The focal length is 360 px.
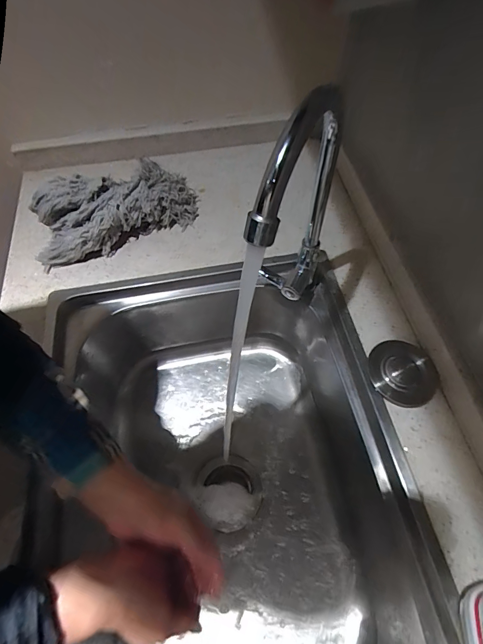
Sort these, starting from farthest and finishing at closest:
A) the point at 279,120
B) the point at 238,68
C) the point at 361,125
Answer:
the point at 361,125 > the point at 279,120 > the point at 238,68

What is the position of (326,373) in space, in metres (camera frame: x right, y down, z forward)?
(0.154, 0.094, 0.658)

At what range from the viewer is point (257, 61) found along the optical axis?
582mm

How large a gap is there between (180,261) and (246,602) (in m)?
0.50

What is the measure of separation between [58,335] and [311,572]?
1.610 feet

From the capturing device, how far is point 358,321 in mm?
500

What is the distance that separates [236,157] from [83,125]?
0.28 meters

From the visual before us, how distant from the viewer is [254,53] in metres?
0.57

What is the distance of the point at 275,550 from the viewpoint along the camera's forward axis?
0.53m

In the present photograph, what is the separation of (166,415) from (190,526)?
28.9 centimetres

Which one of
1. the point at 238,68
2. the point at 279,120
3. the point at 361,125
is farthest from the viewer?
the point at 361,125

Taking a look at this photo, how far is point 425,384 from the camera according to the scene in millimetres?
441

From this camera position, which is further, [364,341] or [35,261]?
[35,261]

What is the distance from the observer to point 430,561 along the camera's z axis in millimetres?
361

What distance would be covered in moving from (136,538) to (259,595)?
262 mm

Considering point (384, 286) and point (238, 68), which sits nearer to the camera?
point (384, 286)

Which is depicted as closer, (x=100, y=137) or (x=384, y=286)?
(x=384, y=286)

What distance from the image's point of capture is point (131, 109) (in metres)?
0.65

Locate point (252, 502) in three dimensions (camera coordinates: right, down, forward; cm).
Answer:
(1.7, 28.0, 56.2)

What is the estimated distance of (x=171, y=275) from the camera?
1.807 feet

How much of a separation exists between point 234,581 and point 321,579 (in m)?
0.12

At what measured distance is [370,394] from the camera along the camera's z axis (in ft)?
1.47

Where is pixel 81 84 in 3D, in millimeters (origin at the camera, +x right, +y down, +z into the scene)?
(-281, -416, 634)
